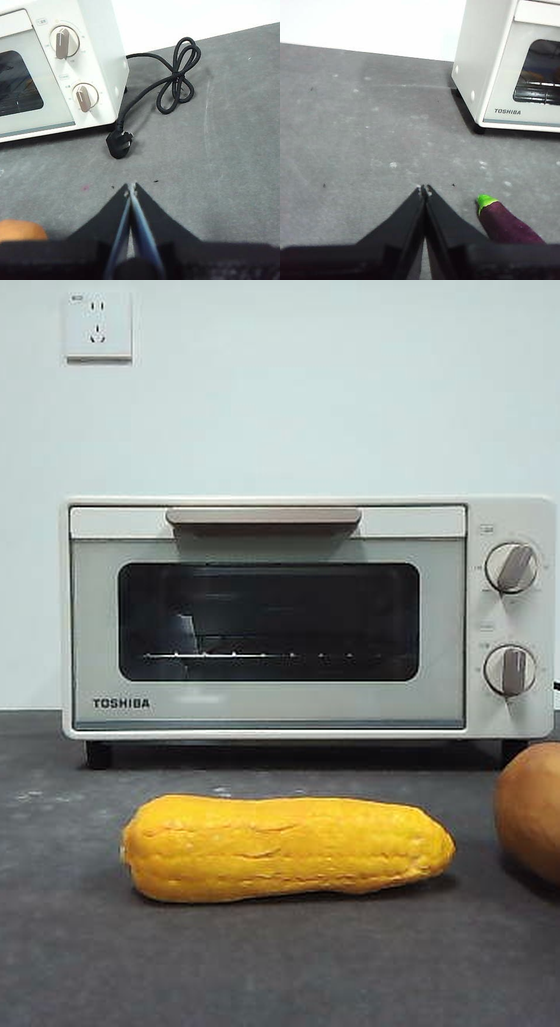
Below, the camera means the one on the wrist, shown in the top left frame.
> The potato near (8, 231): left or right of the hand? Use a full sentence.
In the photo, the potato near (8, 231) is found to the left of the gripper.
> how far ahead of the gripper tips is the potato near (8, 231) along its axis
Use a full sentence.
To be level with the potato near (8, 231), the gripper must still advance 6.4 cm.
